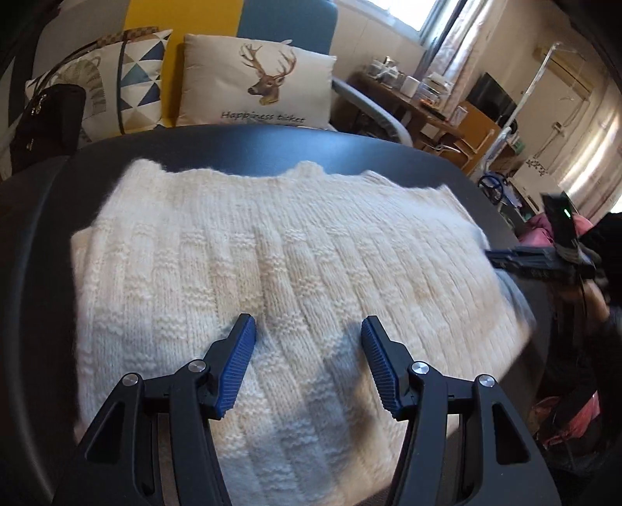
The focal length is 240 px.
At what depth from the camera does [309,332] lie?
0.416ft

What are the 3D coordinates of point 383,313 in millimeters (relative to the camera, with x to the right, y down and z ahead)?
(50, 34, 148)

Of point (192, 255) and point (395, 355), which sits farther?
point (192, 255)

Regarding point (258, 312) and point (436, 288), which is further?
point (436, 288)

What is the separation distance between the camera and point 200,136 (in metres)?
0.243

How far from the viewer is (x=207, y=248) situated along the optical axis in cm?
13.7

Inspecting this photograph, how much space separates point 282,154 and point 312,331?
217 mm

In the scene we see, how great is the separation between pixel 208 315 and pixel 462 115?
136.0 centimetres

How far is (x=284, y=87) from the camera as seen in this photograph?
1.873ft

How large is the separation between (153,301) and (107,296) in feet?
0.103

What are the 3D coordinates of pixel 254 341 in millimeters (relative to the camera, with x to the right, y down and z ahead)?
(-27, 41, 116)

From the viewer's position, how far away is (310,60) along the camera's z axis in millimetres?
566

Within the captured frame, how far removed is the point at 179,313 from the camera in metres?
0.110

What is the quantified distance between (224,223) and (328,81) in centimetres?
75.8

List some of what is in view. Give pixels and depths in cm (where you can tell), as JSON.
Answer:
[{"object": "white knitted sweater", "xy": [272, 253], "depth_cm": 14.6}, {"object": "cluttered wooden desk", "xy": [416, 104], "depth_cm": 91.2}, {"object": "dark round table", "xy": [389, 156], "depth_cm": 36.9}, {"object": "black bag", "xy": [47, 117]}, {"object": "triangle-patterned cushion", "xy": [132, 78]}]

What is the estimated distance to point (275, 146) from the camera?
0.270 meters

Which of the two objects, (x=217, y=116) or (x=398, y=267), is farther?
(x=217, y=116)

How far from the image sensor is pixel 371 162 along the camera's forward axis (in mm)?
330
